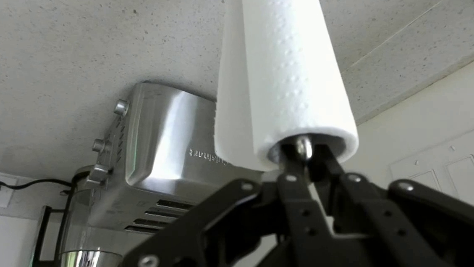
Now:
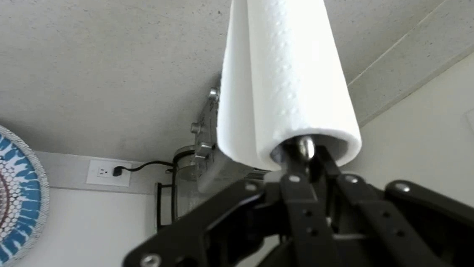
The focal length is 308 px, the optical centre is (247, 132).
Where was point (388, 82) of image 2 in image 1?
hidden
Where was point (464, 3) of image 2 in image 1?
[394, 53]
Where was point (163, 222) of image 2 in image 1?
[42, 256]
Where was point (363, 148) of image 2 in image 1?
hidden
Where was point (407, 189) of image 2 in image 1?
on the gripper
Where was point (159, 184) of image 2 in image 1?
[48, 208]
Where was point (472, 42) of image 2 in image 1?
[398, 92]
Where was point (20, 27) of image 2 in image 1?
out of view
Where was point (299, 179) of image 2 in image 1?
on the gripper
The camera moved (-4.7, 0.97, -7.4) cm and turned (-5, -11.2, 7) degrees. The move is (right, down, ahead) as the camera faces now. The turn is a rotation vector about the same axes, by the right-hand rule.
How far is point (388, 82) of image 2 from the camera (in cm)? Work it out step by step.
Same point in image 1: hidden, so can't triangulate
Depth by eye: about 61.1 cm
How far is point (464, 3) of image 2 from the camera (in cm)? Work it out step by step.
Same point in image 1: (394, 53)
Lens distortion: small
With the camera's turn undone = (394, 53) rotated by (5, 11.2, -7) degrees = (468, -13)
Shift in y = -13 - 3 = -16 px
Pixels from centre = -13 - 132 = -145 px
Depth = (focal length * move down - pixels from centre * move ahead) / shift = (308 * 0.97 - (-145) * (-7.4)) / (-16) = (298.76 - 1073) / (-16) = -774.24 / (-16) = 48.4 cm
